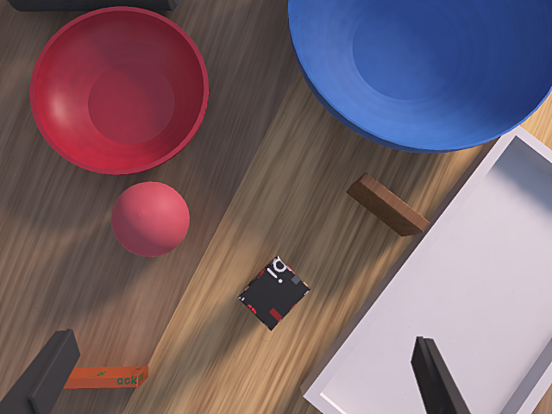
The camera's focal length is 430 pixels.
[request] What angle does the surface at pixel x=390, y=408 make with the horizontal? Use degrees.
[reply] 0
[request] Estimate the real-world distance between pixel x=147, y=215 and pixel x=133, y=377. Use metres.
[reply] 0.116
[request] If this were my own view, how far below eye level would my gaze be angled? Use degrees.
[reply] 82
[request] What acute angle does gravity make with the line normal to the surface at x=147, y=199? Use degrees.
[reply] 25
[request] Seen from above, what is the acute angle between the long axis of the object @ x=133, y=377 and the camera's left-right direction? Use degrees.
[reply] 0
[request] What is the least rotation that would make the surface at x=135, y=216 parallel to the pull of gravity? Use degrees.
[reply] 82
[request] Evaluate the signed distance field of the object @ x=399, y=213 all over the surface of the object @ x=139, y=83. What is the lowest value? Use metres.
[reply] 0.127
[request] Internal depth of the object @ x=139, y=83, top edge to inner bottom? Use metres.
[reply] 0.030
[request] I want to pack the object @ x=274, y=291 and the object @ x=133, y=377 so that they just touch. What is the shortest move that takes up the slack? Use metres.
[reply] 0.092
